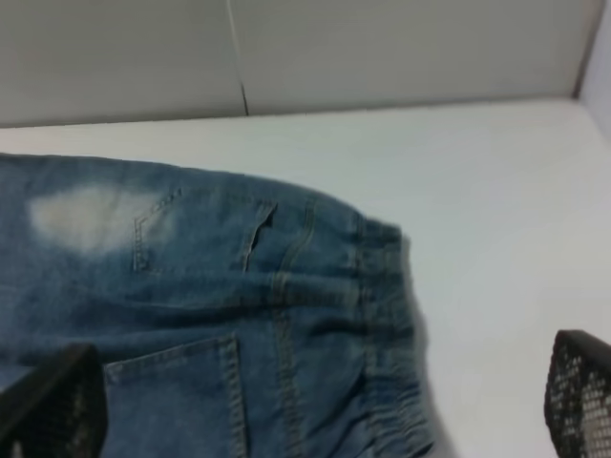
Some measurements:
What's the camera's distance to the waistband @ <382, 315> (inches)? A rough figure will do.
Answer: around 19 in
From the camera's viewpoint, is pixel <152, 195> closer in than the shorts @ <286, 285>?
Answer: no
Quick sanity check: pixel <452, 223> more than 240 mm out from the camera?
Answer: yes
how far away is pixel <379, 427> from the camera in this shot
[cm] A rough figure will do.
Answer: around 40 cm
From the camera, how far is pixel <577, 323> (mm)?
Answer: around 484 mm
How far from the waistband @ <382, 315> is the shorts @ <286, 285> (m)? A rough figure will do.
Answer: around 0.08 m
